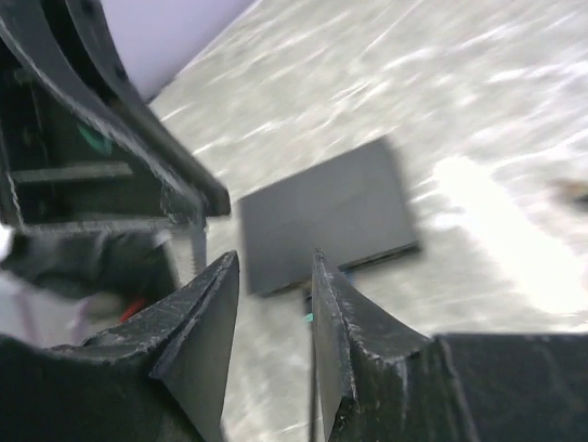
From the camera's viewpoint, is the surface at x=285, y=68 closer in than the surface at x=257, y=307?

No

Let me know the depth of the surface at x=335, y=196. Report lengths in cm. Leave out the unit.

37.0

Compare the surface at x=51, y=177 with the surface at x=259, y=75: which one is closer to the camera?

surface at x=51, y=177

